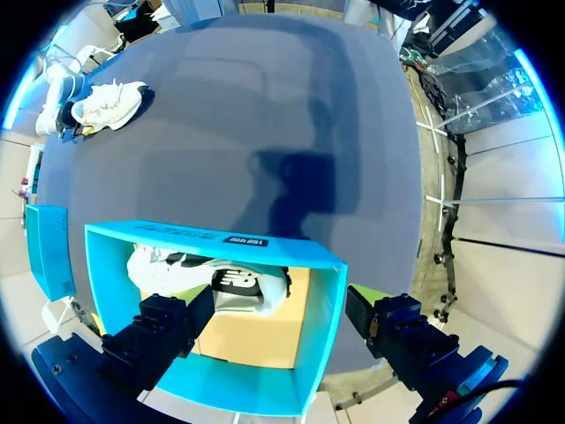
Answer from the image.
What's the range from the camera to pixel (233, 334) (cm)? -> 30.6 cm
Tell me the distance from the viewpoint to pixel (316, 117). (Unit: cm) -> 31.1 cm
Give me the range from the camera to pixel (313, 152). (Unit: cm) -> 31.1 cm
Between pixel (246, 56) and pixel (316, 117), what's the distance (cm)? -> 22.9 cm
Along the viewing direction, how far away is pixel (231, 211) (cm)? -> 30.9 cm
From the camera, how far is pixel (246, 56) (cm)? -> 30.5 cm
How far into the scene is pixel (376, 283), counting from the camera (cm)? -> 31.7 cm
